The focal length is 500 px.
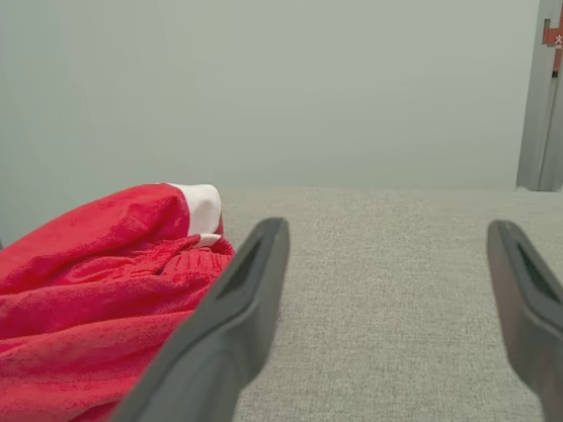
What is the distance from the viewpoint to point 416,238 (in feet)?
1.274

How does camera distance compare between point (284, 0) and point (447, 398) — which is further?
point (284, 0)

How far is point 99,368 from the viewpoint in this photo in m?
0.260

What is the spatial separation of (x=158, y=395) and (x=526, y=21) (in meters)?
0.735

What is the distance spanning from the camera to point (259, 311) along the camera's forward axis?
0.084 meters

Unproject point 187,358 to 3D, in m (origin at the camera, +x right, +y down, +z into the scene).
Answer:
(-0.013, 0.021, 0.074)

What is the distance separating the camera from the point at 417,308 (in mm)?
310

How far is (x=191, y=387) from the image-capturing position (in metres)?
0.070

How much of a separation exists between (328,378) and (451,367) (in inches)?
2.72

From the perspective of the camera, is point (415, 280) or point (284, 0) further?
point (284, 0)

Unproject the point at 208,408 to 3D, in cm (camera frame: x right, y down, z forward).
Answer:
(-1.0, 2.8, 7.1)

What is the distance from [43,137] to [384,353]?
2.648ft

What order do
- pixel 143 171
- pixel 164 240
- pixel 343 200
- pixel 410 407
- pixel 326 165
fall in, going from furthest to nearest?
1. pixel 143 171
2. pixel 326 165
3. pixel 343 200
4. pixel 164 240
5. pixel 410 407

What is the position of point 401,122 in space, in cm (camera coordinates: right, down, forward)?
(18.8, -13.8, 74.9)

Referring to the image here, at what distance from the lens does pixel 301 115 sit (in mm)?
784

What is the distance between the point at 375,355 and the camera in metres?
0.280

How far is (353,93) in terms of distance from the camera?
74.7 centimetres

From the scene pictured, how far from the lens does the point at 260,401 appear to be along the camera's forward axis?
0.874ft

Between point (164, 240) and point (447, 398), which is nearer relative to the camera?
point (447, 398)

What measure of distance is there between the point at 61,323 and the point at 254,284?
0.212 meters

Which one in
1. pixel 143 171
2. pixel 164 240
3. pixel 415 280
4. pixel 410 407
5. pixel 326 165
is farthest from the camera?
pixel 143 171

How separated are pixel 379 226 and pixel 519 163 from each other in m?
0.441

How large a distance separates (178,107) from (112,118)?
0.387 feet
